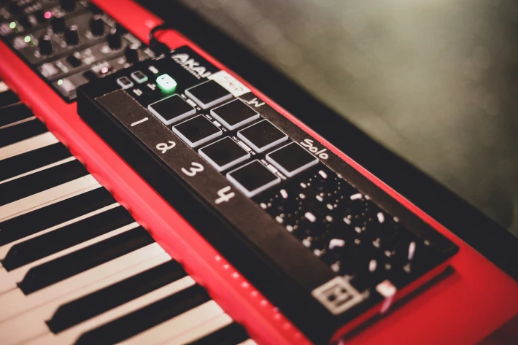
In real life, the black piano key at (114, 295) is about 9.4 centimeters long.
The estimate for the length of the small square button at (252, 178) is 3.5 centimeters.
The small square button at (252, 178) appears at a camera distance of 52.1 centimeters.
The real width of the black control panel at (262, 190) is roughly 9.4 centimeters.
